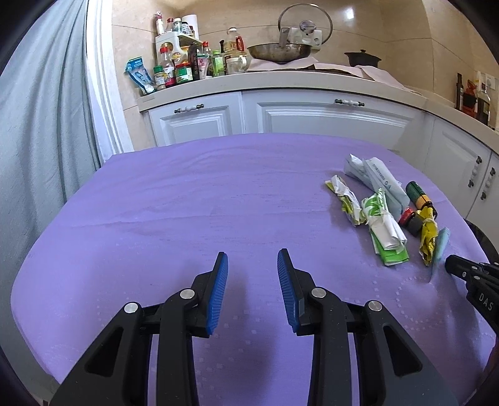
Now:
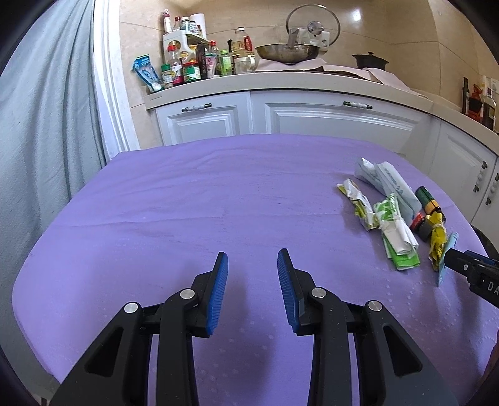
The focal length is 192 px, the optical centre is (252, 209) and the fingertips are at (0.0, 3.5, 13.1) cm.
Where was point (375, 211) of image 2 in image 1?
[362, 207]
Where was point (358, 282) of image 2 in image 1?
[347, 279]
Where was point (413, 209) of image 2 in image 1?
[401, 203]
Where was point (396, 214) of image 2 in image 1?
[384, 209]
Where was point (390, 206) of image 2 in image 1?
[377, 202]
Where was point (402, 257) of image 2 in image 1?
[390, 252]
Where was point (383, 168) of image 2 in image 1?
[371, 164]
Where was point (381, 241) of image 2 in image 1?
[369, 237]
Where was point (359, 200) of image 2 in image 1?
[346, 196]
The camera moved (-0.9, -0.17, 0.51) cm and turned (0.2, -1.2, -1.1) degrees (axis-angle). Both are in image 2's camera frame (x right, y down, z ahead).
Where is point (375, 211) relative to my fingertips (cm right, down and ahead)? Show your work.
Match in image 1: (362, 207)
Lens distortion: too large to triangulate
Estimated depth: about 18.6 cm
Right of the camera: about 14.0 cm
Down from the camera: about 0.2 cm
From the fingertips = (right, down, depth) - fingertips = (14.0, 0.2, 18.6) - (0.0, 3.5, 13.1) = (14.0, -3.3, 5.5) cm
Would the fingertips close on that exact spot? no
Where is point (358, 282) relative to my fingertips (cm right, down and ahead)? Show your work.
Match in image 1: (347, 279)
Lens distortion: too large to triangulate
Estimated depth: about 13.7 cm
Right of the camera: about 9.1 cm
Down from the camera: about 6.2 cm
From the fingertips = (right, down, depth) - fingertips = (9.1, 6.2, 13.7) - (0.0, 3.5, 13.1) = (9.1, 2.7, 0.6) cm
Would the fingertips close on that exact spot? no
